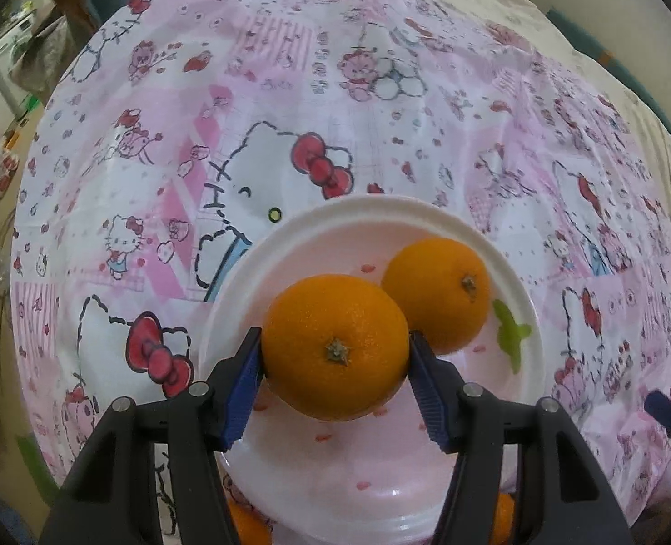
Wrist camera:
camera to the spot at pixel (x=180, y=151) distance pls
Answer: It's 15.5 cm away.
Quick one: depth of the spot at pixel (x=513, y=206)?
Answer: 20.0 cm from the camera.
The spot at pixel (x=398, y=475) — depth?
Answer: 12.6 cm or so.
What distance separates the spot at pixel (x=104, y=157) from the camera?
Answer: Somewhere near 13.5 cm.
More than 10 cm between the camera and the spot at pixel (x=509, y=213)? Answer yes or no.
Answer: Yes
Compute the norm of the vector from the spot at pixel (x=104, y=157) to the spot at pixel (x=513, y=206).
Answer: 32.3 cm
